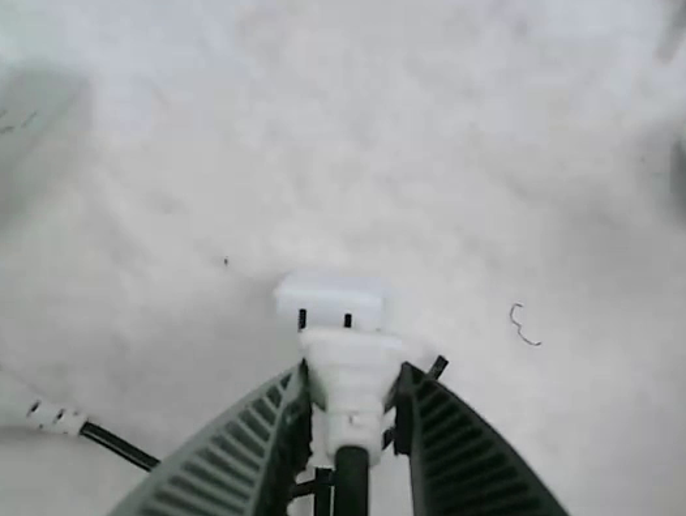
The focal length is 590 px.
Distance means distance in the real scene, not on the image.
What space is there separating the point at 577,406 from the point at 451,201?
0.244 ft

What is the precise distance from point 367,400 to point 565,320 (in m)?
0.081

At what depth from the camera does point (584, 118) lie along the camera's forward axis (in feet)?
0.527

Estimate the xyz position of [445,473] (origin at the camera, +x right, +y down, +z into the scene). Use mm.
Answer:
(17, 35, 96)

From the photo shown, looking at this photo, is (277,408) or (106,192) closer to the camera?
(277,408)

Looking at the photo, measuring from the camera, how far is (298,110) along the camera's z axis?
168mm

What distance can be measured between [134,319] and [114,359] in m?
0.016

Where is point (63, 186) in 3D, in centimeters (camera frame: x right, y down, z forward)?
(-8.3, -2.1, 17.9)

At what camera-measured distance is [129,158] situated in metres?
0.175

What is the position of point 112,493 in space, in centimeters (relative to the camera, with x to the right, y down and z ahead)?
(-7.7, 7.9, 19.9)

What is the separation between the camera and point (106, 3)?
0.549 feet

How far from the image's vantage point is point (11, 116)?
0.153 metres

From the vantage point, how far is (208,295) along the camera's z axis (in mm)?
181

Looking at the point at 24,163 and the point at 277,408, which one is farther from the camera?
the point at 24,163

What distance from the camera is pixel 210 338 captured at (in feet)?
0.604

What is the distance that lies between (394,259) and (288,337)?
0.134ft

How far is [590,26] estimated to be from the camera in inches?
6.14

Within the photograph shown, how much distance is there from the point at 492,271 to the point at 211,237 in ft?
0.275

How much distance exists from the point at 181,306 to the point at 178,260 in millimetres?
14

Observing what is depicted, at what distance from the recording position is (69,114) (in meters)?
0.175
